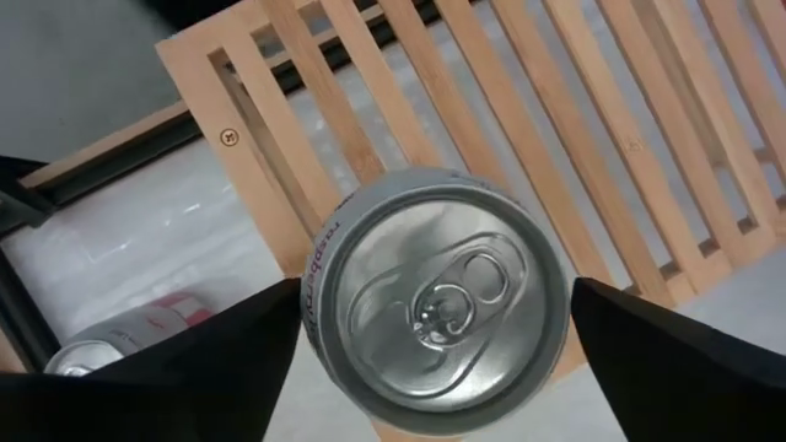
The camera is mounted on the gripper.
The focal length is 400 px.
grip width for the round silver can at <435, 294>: 5 centimeters.
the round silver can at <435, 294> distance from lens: 8 centimeters.
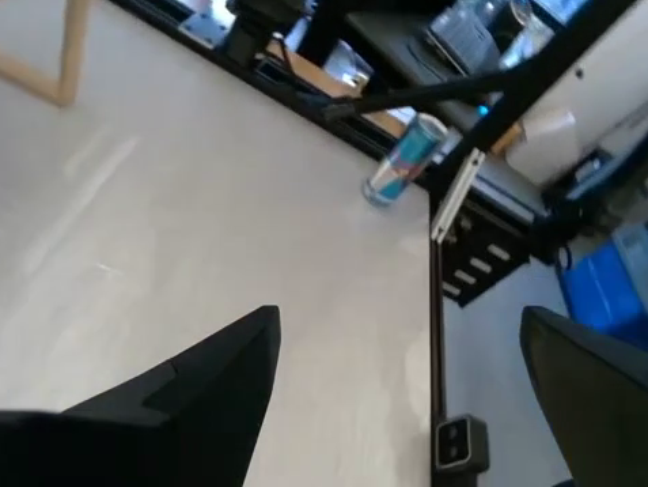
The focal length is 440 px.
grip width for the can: 5 centimeters.
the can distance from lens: 58 centimeters.
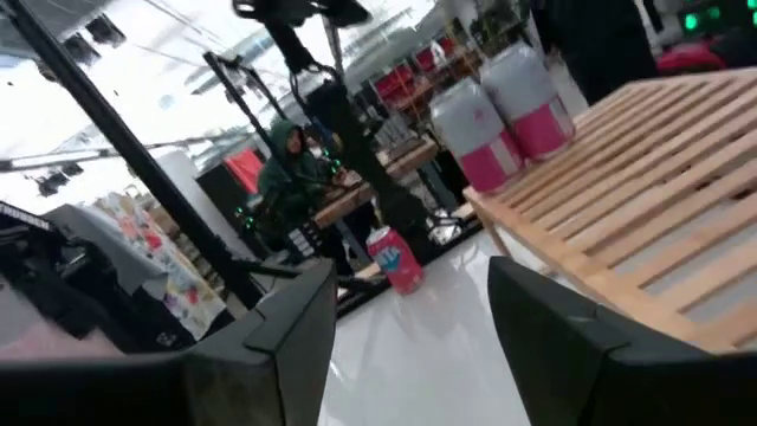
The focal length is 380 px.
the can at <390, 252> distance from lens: 72 centimeters.
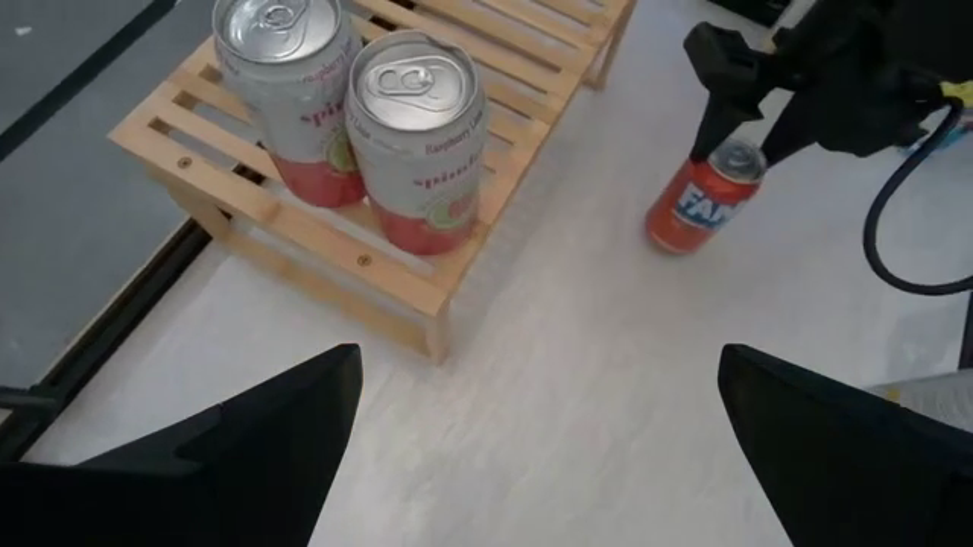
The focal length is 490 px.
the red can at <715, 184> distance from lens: 40 centimeters.
